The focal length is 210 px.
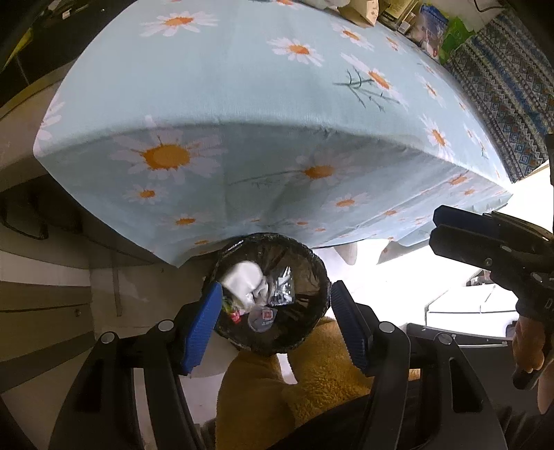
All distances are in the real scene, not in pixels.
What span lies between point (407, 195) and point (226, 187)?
0.215 metres

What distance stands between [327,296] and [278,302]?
4.62 inches

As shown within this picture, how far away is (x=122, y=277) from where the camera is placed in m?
0.727

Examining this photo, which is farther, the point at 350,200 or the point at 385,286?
the point at 385,286

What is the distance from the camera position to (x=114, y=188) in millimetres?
110

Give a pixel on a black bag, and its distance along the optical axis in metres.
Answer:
(313,277), 0.448 metres

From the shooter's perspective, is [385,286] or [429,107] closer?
[429,107]

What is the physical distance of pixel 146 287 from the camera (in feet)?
2.471

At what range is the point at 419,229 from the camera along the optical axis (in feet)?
1.946

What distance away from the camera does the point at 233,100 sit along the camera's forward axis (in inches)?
3.29

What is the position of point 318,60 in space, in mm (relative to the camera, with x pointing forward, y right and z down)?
(113, 28, -121)

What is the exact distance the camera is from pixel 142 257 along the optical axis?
2.547 feet

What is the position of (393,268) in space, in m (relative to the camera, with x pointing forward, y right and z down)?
(1.157, 0.705, 0.223)

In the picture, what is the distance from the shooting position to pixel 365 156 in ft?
0.430

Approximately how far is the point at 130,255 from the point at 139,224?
30.15 inches

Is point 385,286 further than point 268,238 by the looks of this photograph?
Yes

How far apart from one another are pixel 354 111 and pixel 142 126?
0.370ft

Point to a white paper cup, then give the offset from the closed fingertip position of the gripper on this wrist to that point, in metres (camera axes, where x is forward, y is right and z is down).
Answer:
[242,278], offset (0.309, -0.075, 0.065)

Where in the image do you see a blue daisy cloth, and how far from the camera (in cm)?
(262,90), 9.0 cm

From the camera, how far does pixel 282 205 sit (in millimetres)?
223
